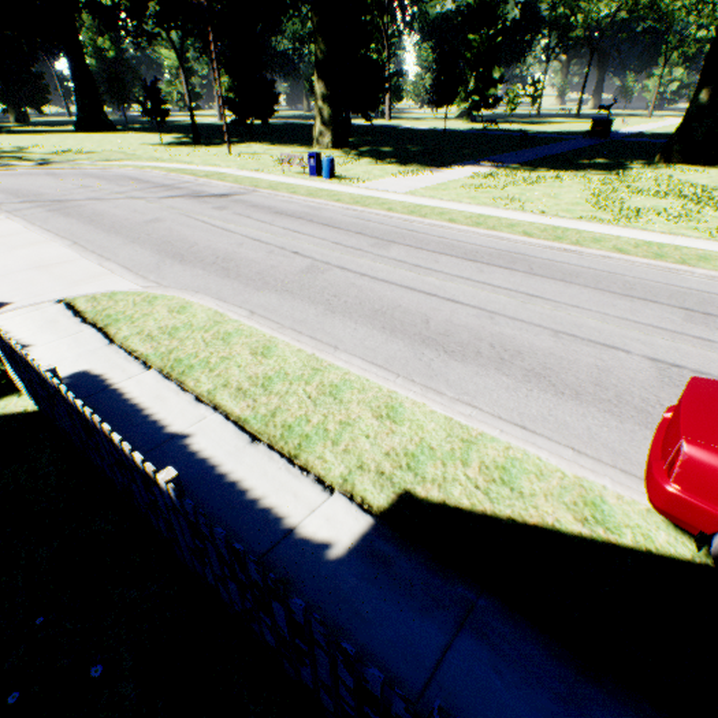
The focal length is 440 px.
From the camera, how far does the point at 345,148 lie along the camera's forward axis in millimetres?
36308

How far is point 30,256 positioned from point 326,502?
12203 millimetres

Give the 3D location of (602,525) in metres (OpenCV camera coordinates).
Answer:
(2.47, 1.69, 4.41)

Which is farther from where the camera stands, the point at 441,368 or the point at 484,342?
the point at 484,342

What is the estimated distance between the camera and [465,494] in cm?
478

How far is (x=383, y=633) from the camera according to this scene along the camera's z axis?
3567 mm

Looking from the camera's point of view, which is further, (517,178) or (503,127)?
(503,127)

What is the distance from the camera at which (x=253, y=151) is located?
3487 cm

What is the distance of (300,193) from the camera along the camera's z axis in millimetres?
19380

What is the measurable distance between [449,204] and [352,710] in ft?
56.4

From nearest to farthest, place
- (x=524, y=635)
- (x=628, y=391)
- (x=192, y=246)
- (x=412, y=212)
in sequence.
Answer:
(x=524, y=635) → (x=628, y=391) → (x=192, y=246) → (x=412, y=212)

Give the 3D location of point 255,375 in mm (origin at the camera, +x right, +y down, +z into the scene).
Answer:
(-1622, 256, 6870)

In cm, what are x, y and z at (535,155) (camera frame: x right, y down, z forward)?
(1290, -1489, 3172)

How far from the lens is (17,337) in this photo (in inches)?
317

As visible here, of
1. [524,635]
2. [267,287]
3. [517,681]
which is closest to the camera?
[517,681]

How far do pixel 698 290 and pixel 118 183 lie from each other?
80.6ft

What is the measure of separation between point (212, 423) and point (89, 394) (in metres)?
2.11

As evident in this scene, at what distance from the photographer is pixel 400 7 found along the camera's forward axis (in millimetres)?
67369

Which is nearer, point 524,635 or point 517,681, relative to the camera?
point 517,681

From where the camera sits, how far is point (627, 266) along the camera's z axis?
447 inches

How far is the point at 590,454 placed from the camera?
17.8ft

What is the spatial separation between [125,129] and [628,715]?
234 ft

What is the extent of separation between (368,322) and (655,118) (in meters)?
96.9
